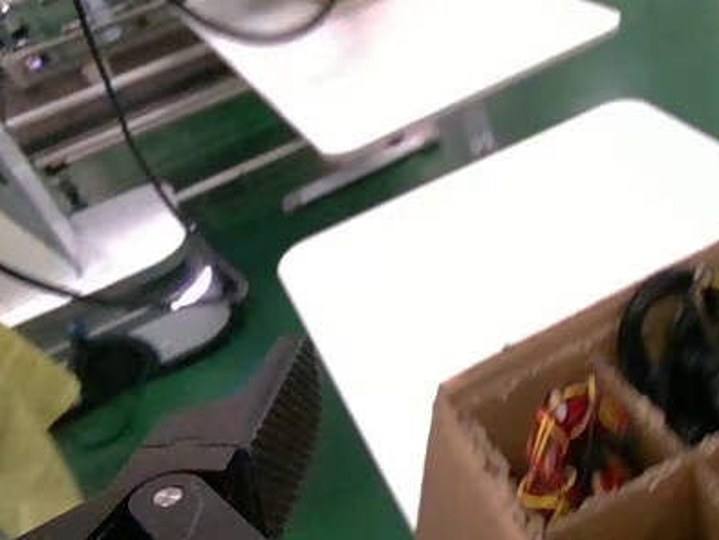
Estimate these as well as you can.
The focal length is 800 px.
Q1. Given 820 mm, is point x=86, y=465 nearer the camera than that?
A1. no

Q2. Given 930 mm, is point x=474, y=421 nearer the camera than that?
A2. yes

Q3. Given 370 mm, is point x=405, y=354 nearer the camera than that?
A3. no

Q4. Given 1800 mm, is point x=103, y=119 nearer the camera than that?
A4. no

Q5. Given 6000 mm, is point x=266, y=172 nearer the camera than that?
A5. yes

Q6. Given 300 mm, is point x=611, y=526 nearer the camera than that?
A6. no

